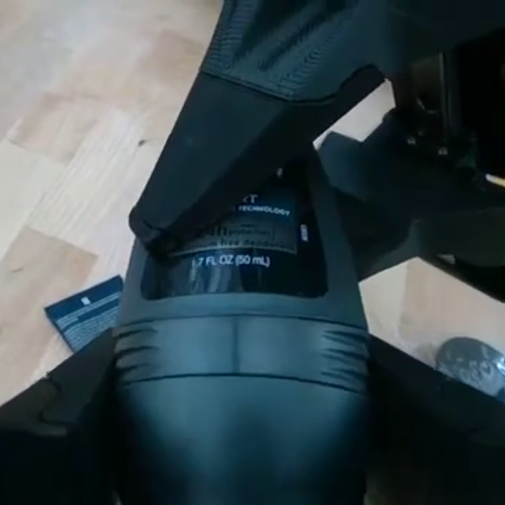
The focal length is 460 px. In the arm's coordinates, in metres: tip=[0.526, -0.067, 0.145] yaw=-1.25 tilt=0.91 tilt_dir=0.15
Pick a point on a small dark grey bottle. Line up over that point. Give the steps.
Small dark grey bottle: pixel (237, 267)
Spot straight below the gripper: (232, 336)
Offset right in the picture ≈ -0.009 m
Offset up in the picture ≈ 0.001 m
Picture right, in the arm's axes = (cos(yaw), sin(yaw)) = (cos(-1.25), sin(-1.25)) = (0.315, -0.949)
Picture up, in the arm's axes = (-sin(yaw), cos(yaw)) = (0.949, 0.315)
Move = offset right × picture right + offset up × picture up = -0.009 × (0.315, -0.949) + 0.001 × (0.949, 0.315) = (-0.002, 0.009) m
New position = tip + move = (0.526, -0.067) + (-0.002, 0.009) = (0.524, -0.058) m
Length of the move = √((-0.002)² + 0.009²) = 0.009 m
Lined up before moving (within 0.02 m)? 0.009 < 0.02, so yes
